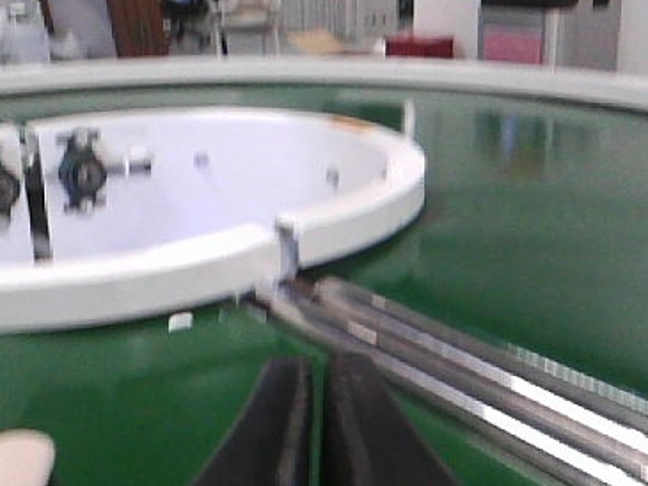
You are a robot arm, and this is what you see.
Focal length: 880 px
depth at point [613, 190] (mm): 923
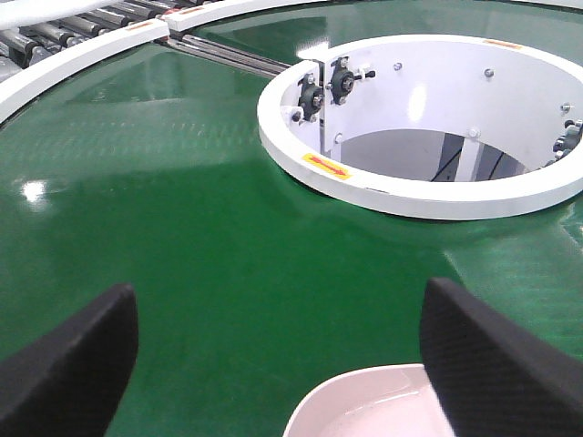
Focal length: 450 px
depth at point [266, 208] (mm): 617
